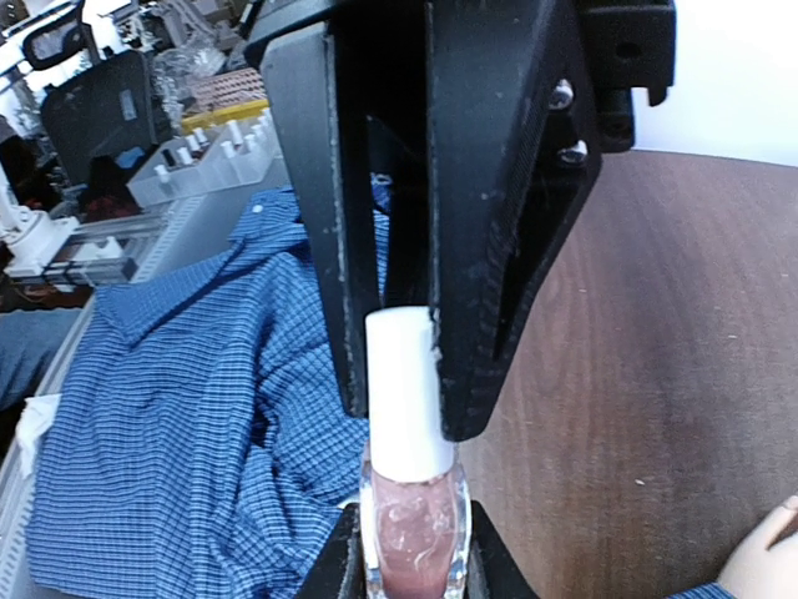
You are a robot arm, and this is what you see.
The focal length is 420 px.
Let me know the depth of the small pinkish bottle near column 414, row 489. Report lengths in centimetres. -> 6.9 cm
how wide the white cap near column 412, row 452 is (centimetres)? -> 1.2 cm
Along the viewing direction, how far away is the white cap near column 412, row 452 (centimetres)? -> 6.9 cm
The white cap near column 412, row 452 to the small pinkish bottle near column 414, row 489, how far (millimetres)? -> 7 mm
